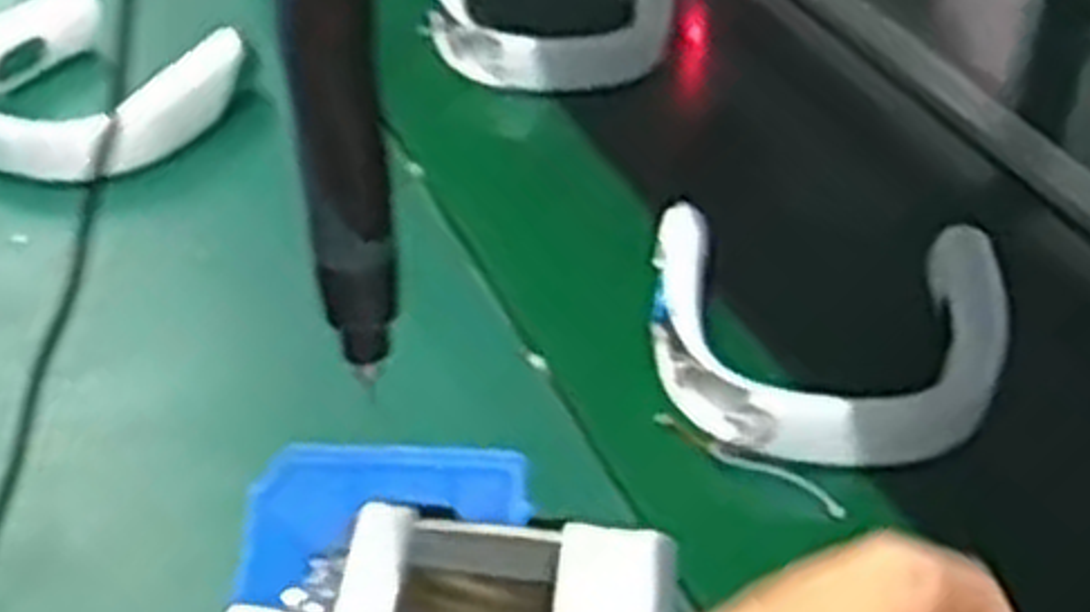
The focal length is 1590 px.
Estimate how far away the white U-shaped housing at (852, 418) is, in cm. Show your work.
Endpoints: (649, 335), (1010, 335)
True span ≈ 21.1 cm
Span in the image = 1010 - 649 = 361 px
Distance = focal length · true span / span in the image = 1590 · 21.1 / 361 = 92.9 cm
